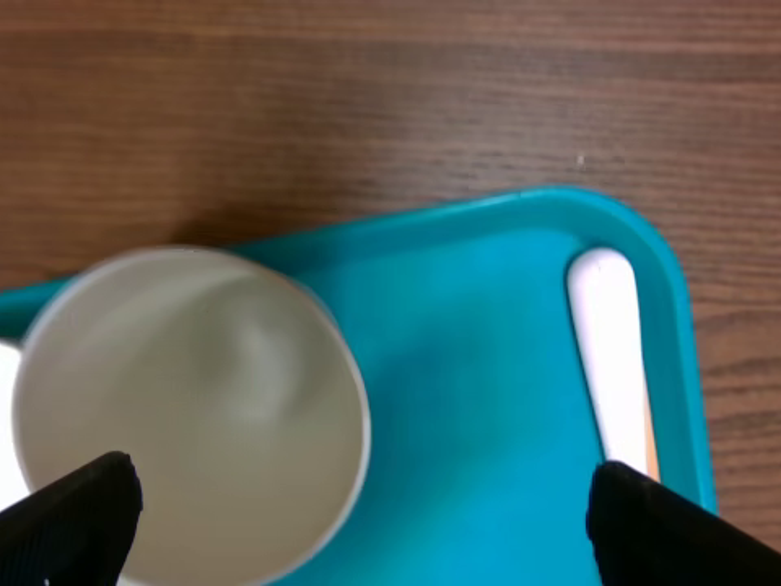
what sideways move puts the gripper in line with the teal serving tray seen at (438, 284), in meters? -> right 0.027
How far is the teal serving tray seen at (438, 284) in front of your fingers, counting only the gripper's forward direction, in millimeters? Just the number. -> 105
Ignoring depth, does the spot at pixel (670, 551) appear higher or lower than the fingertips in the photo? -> lower
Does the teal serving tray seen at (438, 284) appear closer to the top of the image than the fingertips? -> yes
